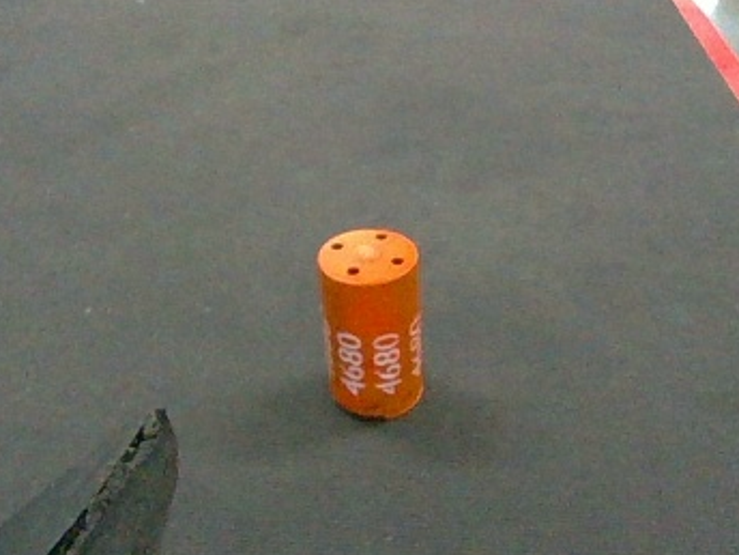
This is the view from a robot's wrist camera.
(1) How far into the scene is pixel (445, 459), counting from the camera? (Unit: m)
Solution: 0.38 metres
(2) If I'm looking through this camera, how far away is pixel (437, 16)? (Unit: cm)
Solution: 95 centimetres
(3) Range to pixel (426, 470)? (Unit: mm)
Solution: 377 millimetres
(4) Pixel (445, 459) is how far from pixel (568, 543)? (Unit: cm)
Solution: 7 centimetres
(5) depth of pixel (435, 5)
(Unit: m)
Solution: 0.99 metres
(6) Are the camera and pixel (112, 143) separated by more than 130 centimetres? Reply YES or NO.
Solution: NO
